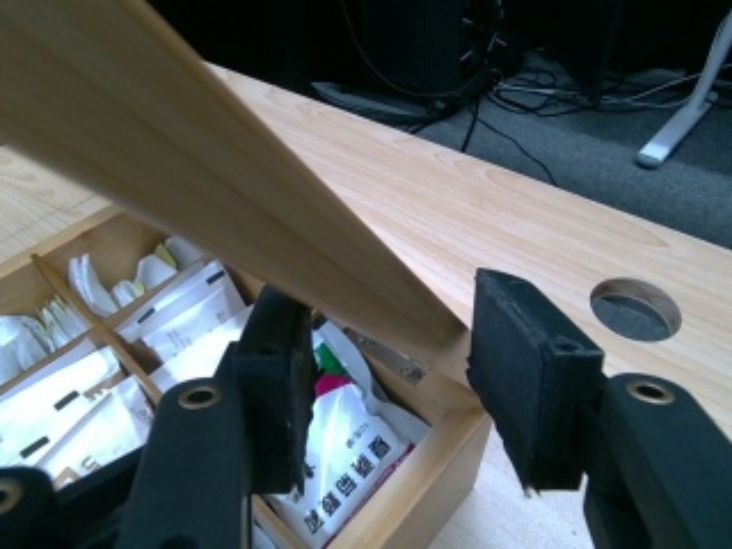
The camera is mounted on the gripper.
The distance from the camera to the surface at (197,289) comes out to 236 millimetres.
Measured in 3D, the distance from the surface at (37,325) to the surface at (662,204) is 1504 millimetres.
Of the two, the surface at (662,204) and the surface at (37,325), the farther is the surface at (662,204).
The distance from the camera to the surface at (508,81) is 1883 millimetres.
Looking through the camera, the surface at (570,444) is about 76 millimetres away.
The surface at (426,403) has a depth from the camera of 187 millimetres.
